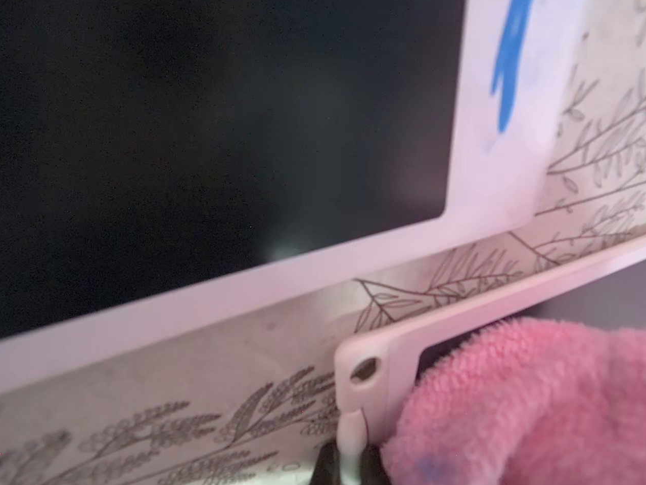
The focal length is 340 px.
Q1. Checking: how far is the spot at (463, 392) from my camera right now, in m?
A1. approx. 0.081m

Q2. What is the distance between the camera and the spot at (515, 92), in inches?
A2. approx. 2.4in

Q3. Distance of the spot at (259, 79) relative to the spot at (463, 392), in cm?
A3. approx. 7.8cm

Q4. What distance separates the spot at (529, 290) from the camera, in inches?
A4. approx. 3.4in

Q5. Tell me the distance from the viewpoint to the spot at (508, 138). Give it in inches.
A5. approx. 2.5in

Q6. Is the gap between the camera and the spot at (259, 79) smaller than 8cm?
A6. yep

